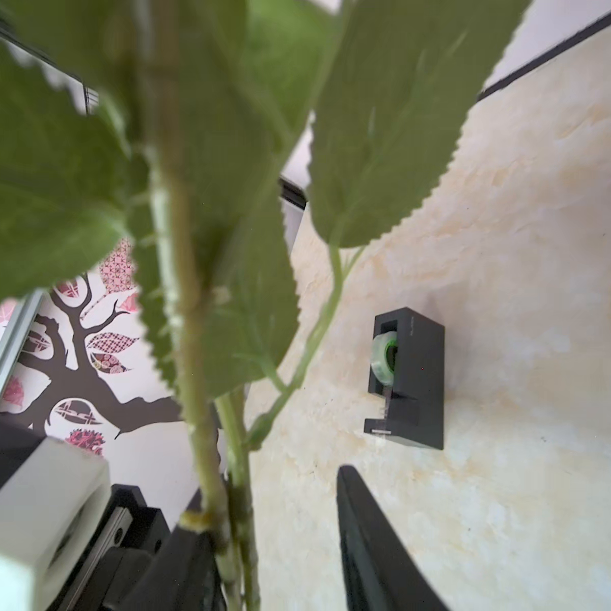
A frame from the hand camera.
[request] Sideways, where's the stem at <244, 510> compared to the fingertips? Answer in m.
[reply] left 0.010
